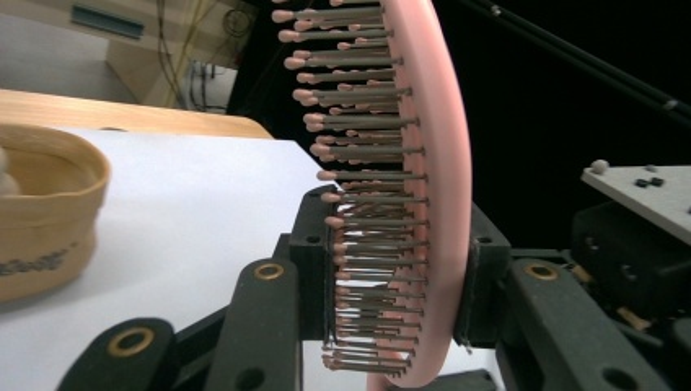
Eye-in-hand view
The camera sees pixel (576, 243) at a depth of 0.157 metres.
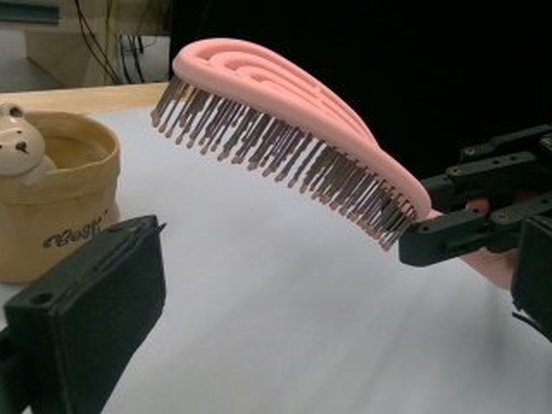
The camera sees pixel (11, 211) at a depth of 0.198 metres.
